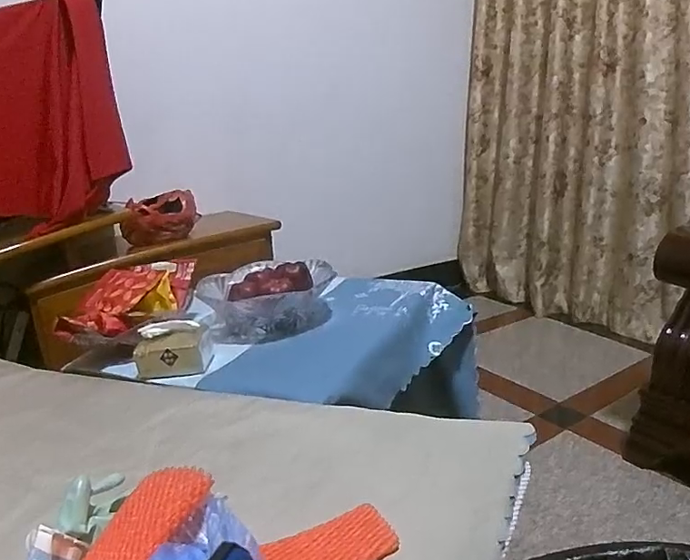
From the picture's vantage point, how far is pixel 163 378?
85.4cm

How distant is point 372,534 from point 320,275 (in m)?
0.667

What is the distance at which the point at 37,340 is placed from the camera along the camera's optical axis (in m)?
1.588

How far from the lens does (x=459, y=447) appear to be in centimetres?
59.0

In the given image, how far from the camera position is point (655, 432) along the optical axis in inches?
46.89

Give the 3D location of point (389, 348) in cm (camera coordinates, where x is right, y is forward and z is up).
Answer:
(7.6, 95.9, -11.9)

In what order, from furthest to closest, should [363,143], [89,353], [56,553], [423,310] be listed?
[363,143] > [423,310] > [89,353] > [56,553]

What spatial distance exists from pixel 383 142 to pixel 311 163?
37.0 cm

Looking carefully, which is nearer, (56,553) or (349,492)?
(56,553)

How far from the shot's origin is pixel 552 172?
89.55 inches

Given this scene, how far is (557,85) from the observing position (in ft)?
7.165

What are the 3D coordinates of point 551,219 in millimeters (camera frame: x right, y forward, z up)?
(882, 2315, 286)

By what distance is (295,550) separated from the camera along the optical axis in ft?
1.430

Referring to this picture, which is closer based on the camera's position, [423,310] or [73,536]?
[73,536]

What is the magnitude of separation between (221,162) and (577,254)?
1.506 meters

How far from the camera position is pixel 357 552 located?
42.4 centimetres

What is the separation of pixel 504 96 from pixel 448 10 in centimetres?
52.9

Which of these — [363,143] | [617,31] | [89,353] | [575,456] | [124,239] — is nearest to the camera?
[89,353]

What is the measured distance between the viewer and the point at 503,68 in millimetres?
2454

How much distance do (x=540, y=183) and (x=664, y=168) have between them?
1.944 feet

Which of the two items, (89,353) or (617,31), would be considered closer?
(89,353)

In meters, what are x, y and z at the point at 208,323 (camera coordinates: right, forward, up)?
(-0.238, 0.948, -0.067)

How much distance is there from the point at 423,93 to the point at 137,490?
238.6 cm
